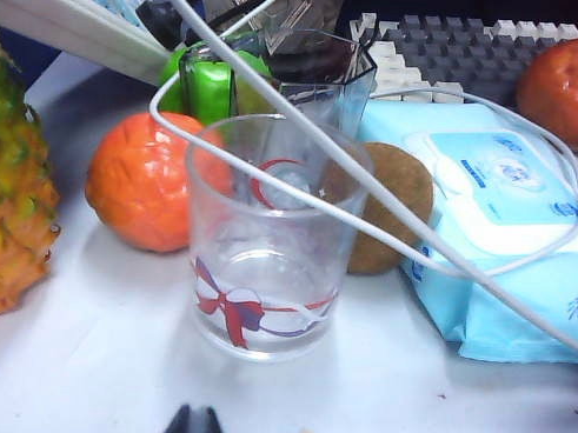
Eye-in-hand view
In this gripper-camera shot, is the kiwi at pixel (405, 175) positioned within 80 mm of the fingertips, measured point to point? Nope.
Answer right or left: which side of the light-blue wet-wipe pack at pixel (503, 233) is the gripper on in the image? Left.
